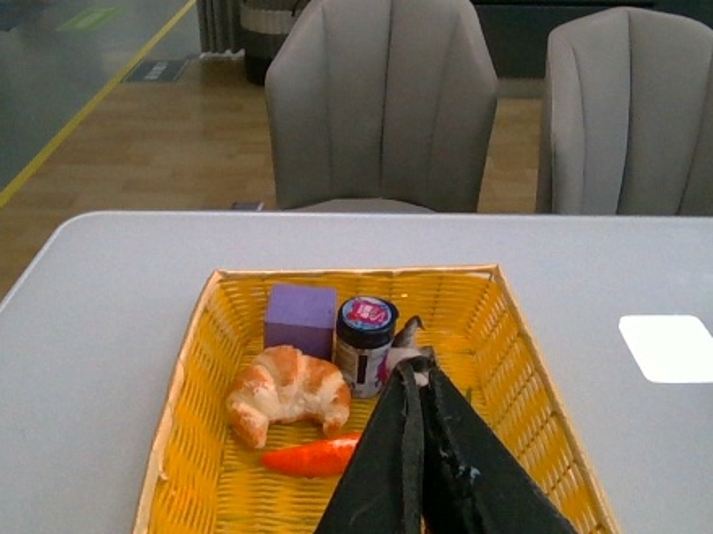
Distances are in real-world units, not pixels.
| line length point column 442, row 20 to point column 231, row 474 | 93.9 centimeters |
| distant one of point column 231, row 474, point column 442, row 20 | point column 442, row 20 |
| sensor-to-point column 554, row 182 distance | 111.1 centimeters |
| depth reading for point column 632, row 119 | 116.1 centimeters |
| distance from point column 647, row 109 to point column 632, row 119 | 2.9 centimeters |
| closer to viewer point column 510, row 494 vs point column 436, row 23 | point column 510, row 494 |
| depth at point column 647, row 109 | 115.1 centimeters |
